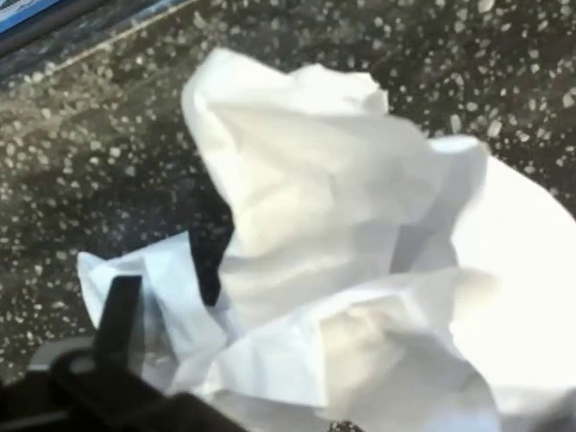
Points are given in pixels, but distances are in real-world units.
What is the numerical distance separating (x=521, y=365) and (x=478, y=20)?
8.0 cm

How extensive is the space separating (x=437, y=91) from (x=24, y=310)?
0.422ft

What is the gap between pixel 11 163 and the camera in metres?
0.161

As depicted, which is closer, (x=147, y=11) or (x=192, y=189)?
(x=147, y=11)

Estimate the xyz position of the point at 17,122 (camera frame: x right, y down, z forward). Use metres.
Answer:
(-0.067, -0.023, 0.156)

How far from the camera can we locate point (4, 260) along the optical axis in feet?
0.575

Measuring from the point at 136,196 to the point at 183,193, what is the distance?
0.042ft

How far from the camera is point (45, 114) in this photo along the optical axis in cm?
15.5

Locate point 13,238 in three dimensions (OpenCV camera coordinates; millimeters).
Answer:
(-75, 6, 172)

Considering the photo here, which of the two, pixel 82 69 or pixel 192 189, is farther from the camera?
pixel 192 189

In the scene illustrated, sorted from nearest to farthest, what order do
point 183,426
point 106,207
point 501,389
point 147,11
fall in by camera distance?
point 183,426
point 501,389
point 147,11
point 106,207

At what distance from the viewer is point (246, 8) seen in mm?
149

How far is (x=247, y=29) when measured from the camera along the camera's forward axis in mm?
152

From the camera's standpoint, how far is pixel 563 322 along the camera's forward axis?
4.85 inches

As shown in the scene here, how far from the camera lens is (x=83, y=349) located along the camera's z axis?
0.114m

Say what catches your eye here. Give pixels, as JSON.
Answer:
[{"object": "paper wad", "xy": [354, 241]}]

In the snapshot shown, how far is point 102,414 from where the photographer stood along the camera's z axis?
97 millimetres

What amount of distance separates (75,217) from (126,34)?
52 millimetres
